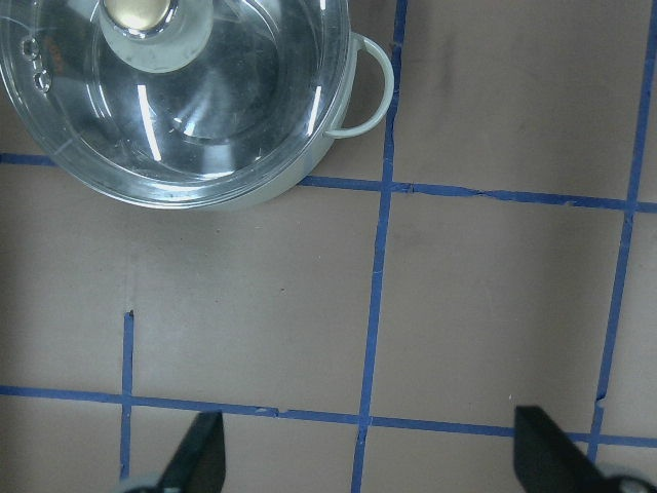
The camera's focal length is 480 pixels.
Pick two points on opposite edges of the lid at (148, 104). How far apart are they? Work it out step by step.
True span ~ 21.9 cm
Endpoints: (14, 104), (334, 104)
Span in the image = 334 - 14 = 320 px
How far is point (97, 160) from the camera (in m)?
0.34
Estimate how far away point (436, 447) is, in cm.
49.2
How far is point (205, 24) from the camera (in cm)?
28.7
